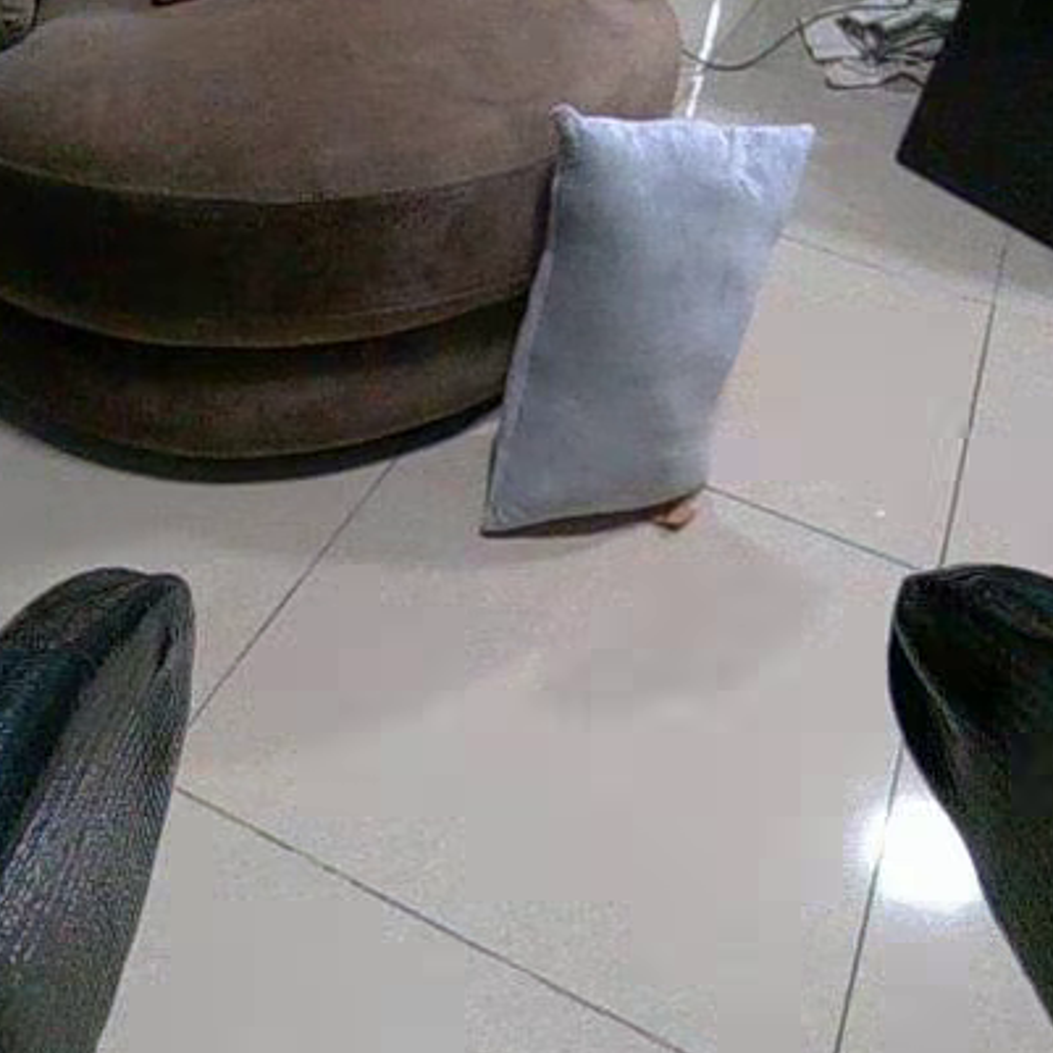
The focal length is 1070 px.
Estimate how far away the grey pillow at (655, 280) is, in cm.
99.2
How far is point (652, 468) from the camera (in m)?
1.04
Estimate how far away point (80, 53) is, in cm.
88.1
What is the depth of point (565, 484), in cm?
103.5
